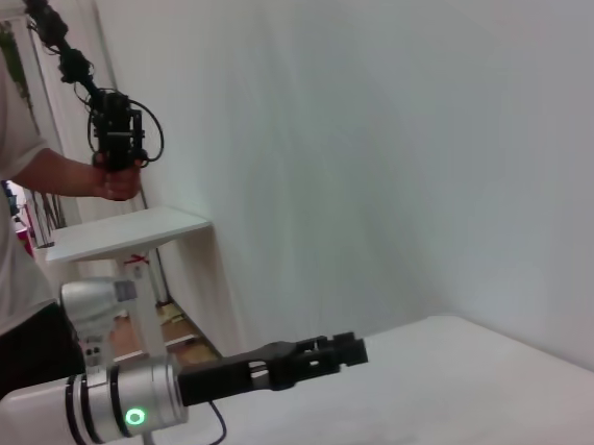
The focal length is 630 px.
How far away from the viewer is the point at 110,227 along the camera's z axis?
256.7cm

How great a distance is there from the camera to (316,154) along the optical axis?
1.236 meters

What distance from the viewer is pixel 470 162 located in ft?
2.646

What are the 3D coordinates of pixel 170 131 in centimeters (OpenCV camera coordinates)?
(-47.7, -34.2, 239.2)

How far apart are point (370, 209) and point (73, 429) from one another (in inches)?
27.45

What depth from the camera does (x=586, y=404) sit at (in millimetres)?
625

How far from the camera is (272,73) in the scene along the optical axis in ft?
4.427

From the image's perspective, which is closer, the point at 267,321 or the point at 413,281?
the point at 413,281

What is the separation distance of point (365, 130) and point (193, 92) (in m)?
1.072

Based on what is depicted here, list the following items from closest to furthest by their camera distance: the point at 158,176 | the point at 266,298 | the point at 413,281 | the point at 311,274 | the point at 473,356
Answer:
the point at 473,356
the point at 413,281
the point at 311,274
the point at 266,298
the point at 158,176

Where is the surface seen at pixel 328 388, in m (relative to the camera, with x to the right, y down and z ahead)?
(0.038, 0.198, 0.752)

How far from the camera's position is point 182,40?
76.71 inches

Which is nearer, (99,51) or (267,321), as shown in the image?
(267,321)

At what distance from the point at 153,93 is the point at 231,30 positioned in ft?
3.450

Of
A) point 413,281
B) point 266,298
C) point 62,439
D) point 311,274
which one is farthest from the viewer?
point 266,298

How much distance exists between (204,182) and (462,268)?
137.0 cm

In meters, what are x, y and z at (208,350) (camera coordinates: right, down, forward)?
(-0.415, 0.605, 2.971)

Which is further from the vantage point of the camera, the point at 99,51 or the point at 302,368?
the point at 99,51

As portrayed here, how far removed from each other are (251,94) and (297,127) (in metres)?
0.257

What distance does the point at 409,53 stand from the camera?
0.878 meters

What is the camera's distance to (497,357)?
0.755 metres

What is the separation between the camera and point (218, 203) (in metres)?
2.009

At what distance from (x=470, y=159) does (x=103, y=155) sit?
648 millimetres
